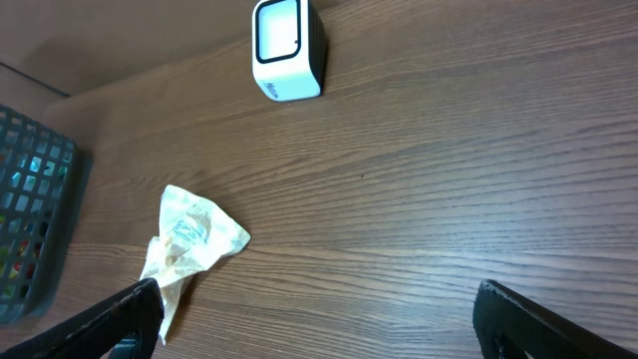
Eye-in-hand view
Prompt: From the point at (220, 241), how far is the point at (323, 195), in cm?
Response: 14.7 centimeters.

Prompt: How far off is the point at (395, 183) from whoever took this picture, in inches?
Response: 14.5 inches.

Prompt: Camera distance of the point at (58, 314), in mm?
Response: 570 millimeters.

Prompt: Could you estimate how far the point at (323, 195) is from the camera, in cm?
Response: 40.6 centimeters.

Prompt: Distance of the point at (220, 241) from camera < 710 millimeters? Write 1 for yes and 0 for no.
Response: 1

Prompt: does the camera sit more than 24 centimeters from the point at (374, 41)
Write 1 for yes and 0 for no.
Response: 1

